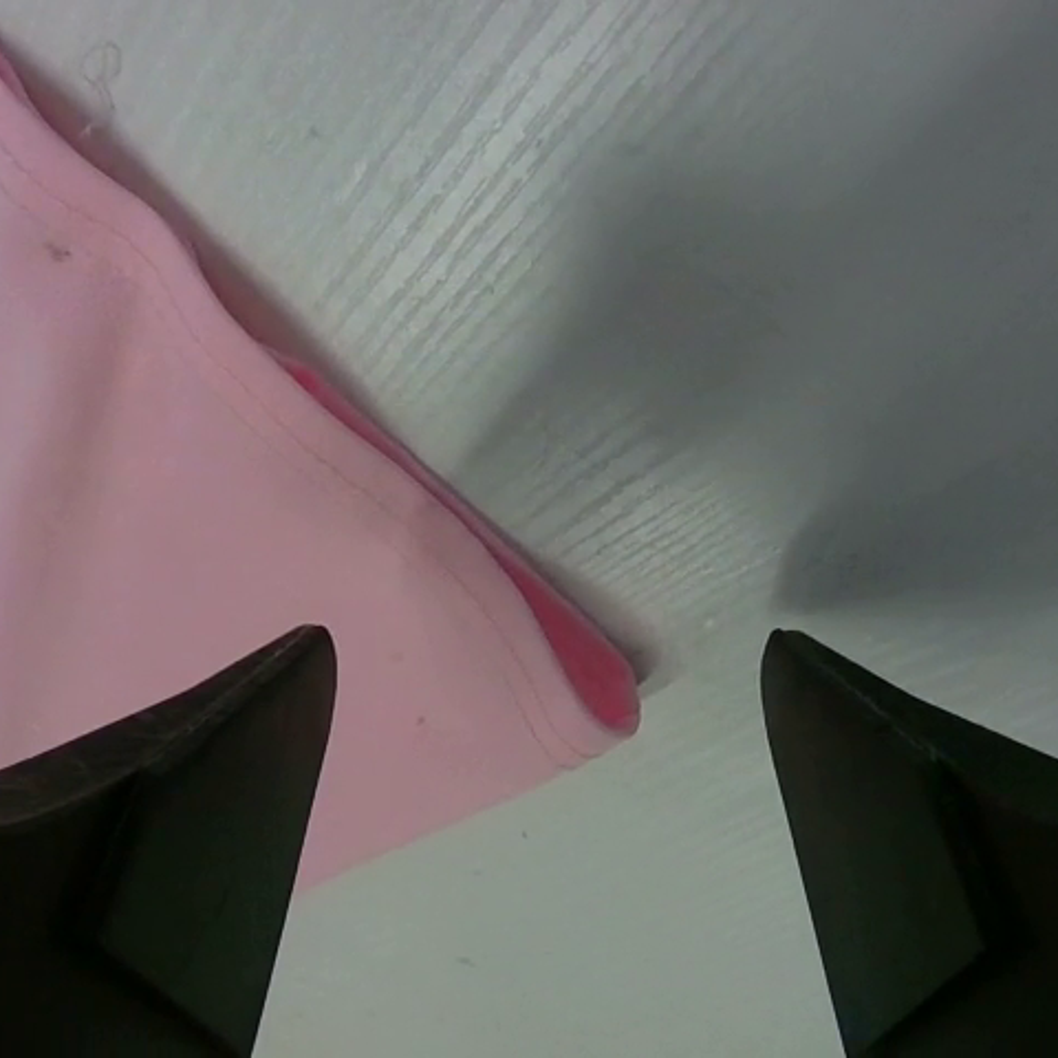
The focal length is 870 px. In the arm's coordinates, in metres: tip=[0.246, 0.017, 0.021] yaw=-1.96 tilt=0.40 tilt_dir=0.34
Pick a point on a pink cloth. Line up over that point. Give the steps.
Pink cloth: at (100, 497)
Spot straight below the gripper: (560, 573)
Error right in the picture ≈ -0.102 m
Error up in the picture ≈ 0.000 m
Picture right, in the arm's axes = (cos(yaw), sin(yaw)) = (cos(-1.96), sin(-1.96)) = (-0.379, -0.925)
Picture up, in the arm's axes = (-sin(yaw), cos(yaw)) = (0.925, -0.379)
Move = error right × picture right + error up × picture up = -0.102 × (-0.379, -0.925) + 0.000 × (0.925, -0.379) = (0.039, 0.094) m
Goal = tip + move = (0.246, 0.017) + (0.039, 0.094) = (0.285, 0.111) m
Distance to move = √(0.039² + 0.094²) = 0.102 m
Already lined up (within 0.02 m)? 0.102 ≥ 0.02, so no
